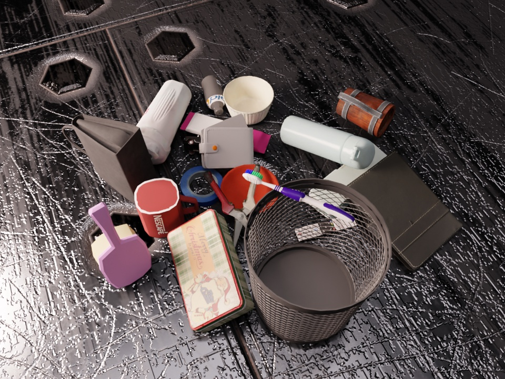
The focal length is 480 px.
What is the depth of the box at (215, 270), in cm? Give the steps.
Edges: (189, 220), (225, 323)
Physical size across the line of sight ≈ 20.0 cm
Size in pixels = √((225 − 189)² + (323 − 220)²) = 109 px
Depth = focal length × physical size ÷ size in pixels = 480 × 20.0 ÷ 109 = 88.1 cm
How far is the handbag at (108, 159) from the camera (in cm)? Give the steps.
Edges: (66, 125), (132, 202)
Physical size across the line of sight ≈ 20.6 cm
Size in pixels = √((132 − 66)² + (202 − 125)²) = 101 px
Depth = focal length × physical size ÷ size in pixels = 480 × 20.6 ÷ 101 = 97.9 cm
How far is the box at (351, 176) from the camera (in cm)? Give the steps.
Edges: (321, 200), (381, 149)
Physical size across the line of sight ≈ 16.5 cm
Size in pixels = √((381 − 321)² + (200 − 149)²) = 79 px
Depth = focal length × physical size ÷ size in pixels = 480 × 16.5 ÷ 79 = 100.3 cm
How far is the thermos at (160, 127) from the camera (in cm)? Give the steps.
Edges: (184, 83), (152, 163)
Physical size across the line of sight ≈ 19.0 cm
Size in pixels = √((184 − 152)² + (163 − 83)²) = 86 px
Depth = focal length × physical size ÷ size in pixels = 480 × 19.0 ÷ 86 = 106.0 cm
